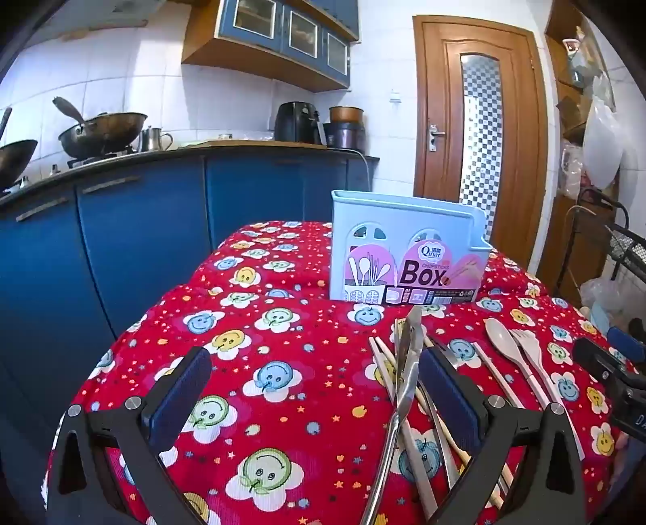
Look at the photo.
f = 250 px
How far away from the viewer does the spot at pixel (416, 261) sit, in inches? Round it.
9

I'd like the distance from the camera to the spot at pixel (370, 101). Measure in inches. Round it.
54

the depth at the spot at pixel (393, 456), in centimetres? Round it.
11

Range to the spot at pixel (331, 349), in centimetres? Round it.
20

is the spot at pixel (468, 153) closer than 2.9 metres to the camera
Yes.

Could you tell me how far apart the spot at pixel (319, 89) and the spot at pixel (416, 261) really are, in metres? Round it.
1.81

